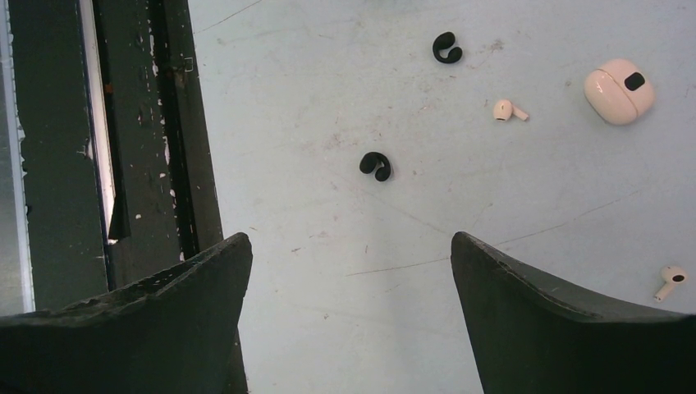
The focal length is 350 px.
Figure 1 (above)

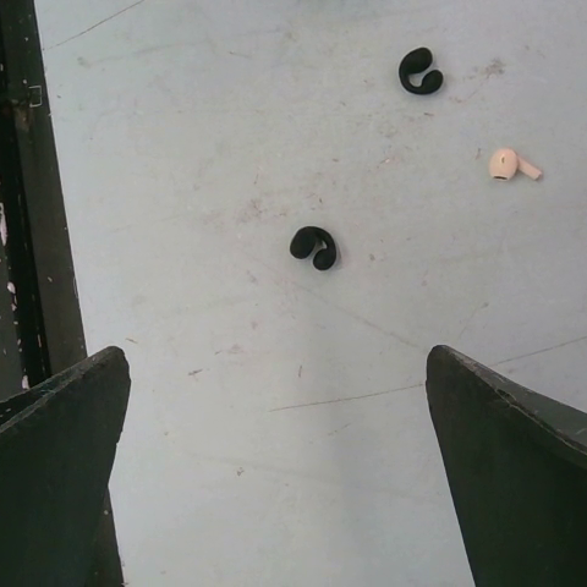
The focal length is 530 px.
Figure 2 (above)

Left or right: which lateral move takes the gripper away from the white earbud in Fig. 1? Left
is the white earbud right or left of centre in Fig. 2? Right
